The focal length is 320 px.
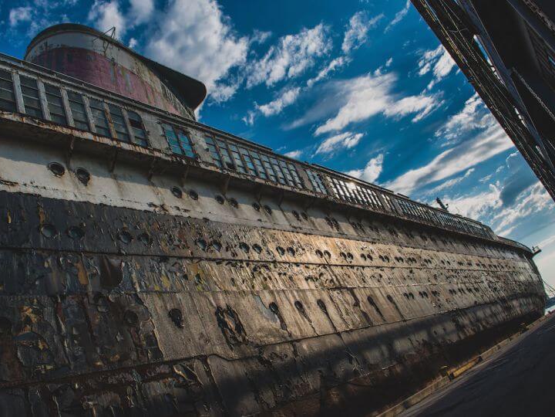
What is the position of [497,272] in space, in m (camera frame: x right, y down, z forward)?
(22.22, 6.53, 34.15)

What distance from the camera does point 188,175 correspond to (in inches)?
415

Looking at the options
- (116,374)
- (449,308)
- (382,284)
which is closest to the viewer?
(116,374)

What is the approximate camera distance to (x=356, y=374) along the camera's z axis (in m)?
9.66

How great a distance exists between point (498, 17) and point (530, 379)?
249 inches

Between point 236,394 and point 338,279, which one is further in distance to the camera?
point 338,279

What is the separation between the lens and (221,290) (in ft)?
27.2

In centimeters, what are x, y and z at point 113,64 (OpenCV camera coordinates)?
(-918, -804, 1739)

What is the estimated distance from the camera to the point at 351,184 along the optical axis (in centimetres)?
2027

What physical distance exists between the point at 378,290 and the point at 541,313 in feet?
124

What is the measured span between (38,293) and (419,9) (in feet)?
35.5

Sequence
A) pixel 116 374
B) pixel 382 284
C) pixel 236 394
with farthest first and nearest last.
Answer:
pixel 382 284 > pixel 236 394 > pixel 116 374

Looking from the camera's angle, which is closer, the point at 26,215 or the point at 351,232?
the point at 26,215

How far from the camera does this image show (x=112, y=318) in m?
6.06

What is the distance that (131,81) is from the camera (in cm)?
1779

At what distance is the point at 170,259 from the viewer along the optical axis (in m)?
7.92

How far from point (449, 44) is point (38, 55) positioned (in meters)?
19.6

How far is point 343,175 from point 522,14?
16.8 m

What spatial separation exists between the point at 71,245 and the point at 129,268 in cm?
128

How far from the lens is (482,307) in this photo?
929 inches

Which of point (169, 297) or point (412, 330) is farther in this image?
point (412, 330)

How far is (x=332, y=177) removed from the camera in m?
18.6

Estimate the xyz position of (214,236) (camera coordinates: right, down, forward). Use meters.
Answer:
(-1.91, 0.85, 9.57)
